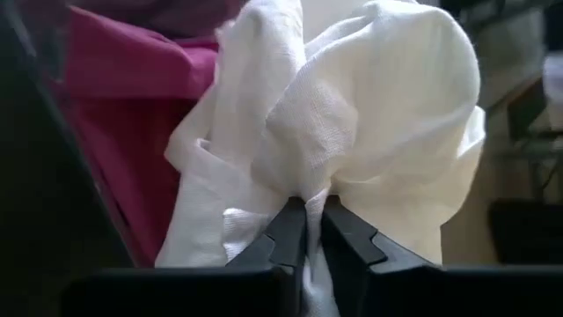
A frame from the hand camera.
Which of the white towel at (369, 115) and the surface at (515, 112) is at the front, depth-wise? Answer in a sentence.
The white towel at (369, 115) sits closer.

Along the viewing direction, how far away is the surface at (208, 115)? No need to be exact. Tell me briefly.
13 centimeters from the camera.

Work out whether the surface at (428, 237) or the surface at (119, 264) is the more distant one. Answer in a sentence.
That would be the surface at (119, 264).

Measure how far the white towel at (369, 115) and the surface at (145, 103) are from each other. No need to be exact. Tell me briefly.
About 12 centimeters apart.

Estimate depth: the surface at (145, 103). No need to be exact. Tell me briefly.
Around 15 centimeters.

